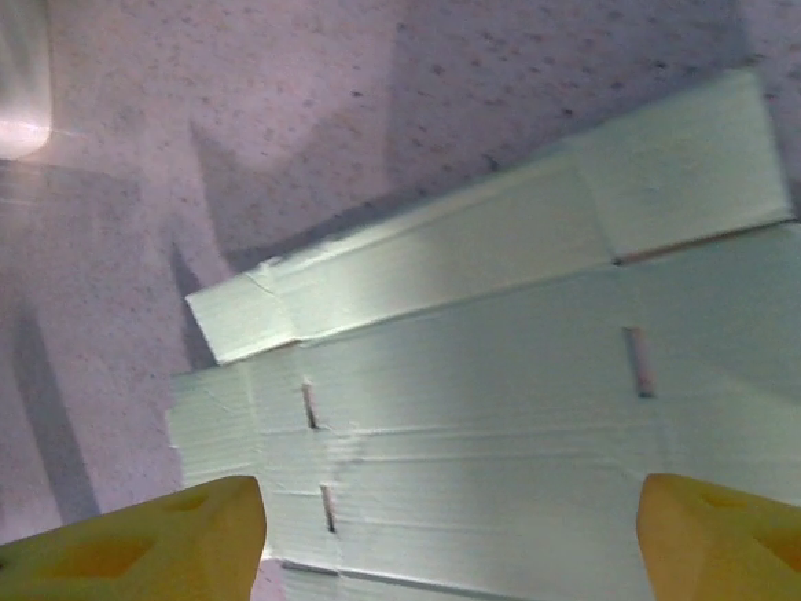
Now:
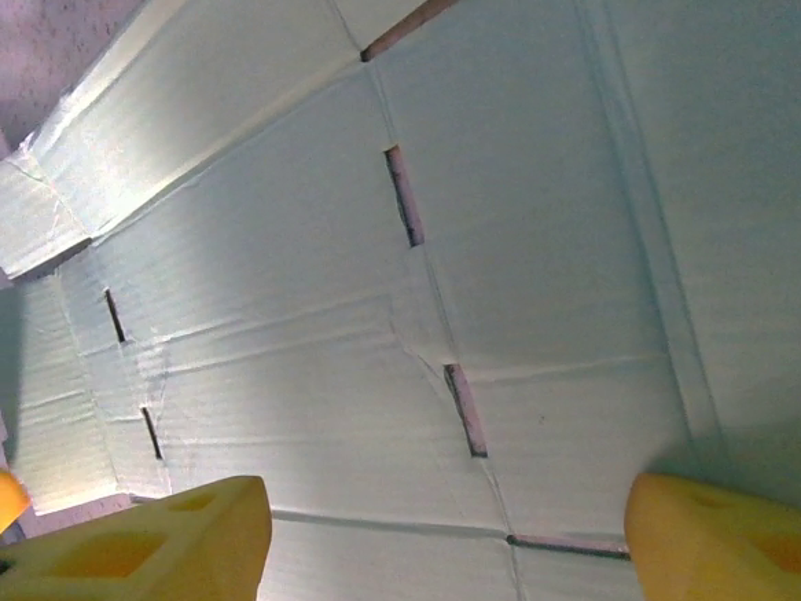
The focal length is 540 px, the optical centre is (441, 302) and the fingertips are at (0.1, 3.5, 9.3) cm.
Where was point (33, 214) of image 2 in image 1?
[255, 317]
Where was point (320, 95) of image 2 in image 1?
[570, 280]
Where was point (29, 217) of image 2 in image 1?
[251, 319]
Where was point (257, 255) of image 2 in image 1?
[482, 382]
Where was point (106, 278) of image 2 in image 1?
[308, 374]
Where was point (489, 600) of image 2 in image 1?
out of view
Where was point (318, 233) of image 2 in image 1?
[548, 374]
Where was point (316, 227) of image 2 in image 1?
[548, 370]
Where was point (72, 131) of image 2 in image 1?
[323, 264]
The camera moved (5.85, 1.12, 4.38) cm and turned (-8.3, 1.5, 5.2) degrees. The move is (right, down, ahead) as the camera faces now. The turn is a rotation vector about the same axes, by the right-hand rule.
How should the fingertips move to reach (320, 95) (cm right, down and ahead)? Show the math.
Same point in image 1: (570, 280)
Lens distortion: small
With the camera's turn undone = (570, 280) rotated by (8.3, -1.5, -5.2) degrees = (551, 190)
Shift in x = 551 - 320 = 231 px
Pixels from centre = 551 - 441 = 110 px
Depth = (focal length × move right - pixels from centre × move ahead) / shift = (540 × 5.85 - 110 × 4.38) / 231 = (3159 - 481.8) / 231 = 2677.2 / 231 = 11.6 cm
Right of the camera = (x - centre x) × depth / focal length = (320 - 441) × 11.6 / 540 = -2.6 cm
Down from the camera = (y - centre y) × depth / focal length = (95 - 302) × 11.6 / 540 = -4.4 cm
From the fingertips = (right, down, depth) - fingertips = (-2.6, -4.4, 11.6) - (0.1, 3.5, 9.3) = (-2.7, -7.9, 2.3) cm
Between the fingers? no
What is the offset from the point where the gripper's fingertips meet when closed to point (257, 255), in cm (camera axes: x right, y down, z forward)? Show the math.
Same point in image 1: (482, 382)
Lens distortion: small
With the camera's turn undone = (482, 382) rotated by (8.3, -1.5, -5.2) degrees = (471, 300)
Shift in x = 471 - 257 = 214 px
Pixels from centre = 471 - 441 = 30 px
Depth = (focal length × move right - pixels from centre × move ahead) / shift = (540 × 5.85 - 30 × 4.38) / 214 = (3159 - 131.4) / 214 = 3027.6 / 214 = 14.1 cm
Right of the camera = (x - centre x) × depth / focal length = (257 - 441) × 14.1 / 540 = -4.8 cm
Down from the camera = (y - centre y) × depth / focal length = (255 - 302) × 14.1 / 540 = -1.2 cm
From the fingertips = (right, down, depth) - fingertips = (-4.8, -1.2, 14.1) - (0.1, 3.5, 9.3) = (-4.9, -4.7, 4.8) cm
Between the fingers? no
